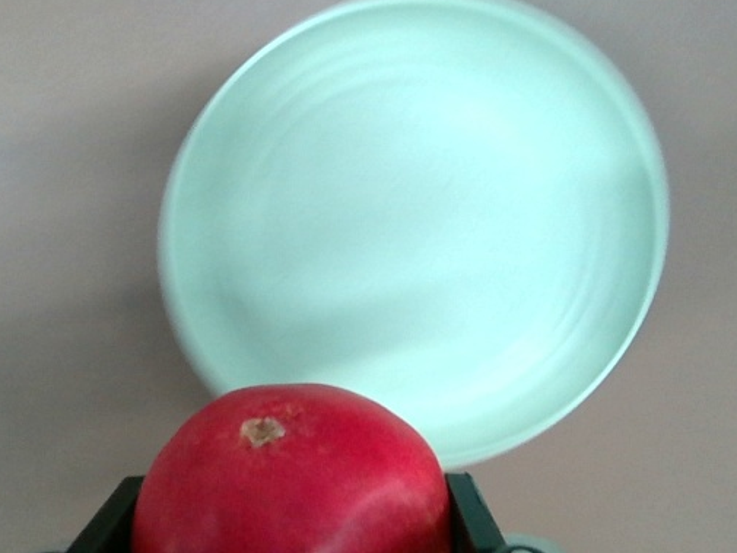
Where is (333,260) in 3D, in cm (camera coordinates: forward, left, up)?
(27.6, 1.7, 0.8)

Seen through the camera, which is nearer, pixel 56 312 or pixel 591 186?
pixel 591 186

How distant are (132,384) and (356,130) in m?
0.181

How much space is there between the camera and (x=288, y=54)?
23.4 centimetres

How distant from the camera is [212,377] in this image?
0.275 metres

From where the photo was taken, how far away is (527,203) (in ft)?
0.882

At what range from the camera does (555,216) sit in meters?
0.270

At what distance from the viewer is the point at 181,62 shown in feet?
0.810

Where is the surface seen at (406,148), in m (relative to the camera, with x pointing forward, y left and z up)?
(0.259, -0.017, 0.058)

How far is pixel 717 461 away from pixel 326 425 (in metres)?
0.308

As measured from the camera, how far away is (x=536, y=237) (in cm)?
27.4

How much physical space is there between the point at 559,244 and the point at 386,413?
173 millimetres

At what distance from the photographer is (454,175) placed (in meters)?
0.264

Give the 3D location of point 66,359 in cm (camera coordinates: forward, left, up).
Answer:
(29.4, 16.3, -4.5)

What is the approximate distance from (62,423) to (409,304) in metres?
0.207

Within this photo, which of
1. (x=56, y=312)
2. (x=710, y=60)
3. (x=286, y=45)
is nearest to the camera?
(x=286, y=45)

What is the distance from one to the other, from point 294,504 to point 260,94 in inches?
7.33

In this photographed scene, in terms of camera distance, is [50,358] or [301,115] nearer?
[301,115]

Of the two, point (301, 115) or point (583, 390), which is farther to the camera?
point (583, 390)

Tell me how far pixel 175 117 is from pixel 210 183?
0.035m

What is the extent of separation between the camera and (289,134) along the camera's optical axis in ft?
0.832

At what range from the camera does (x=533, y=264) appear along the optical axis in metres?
0.278

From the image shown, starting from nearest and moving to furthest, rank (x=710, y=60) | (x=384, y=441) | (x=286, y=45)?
(x=384, y=441)
(x=286, y=45)
(x=710, y=60)
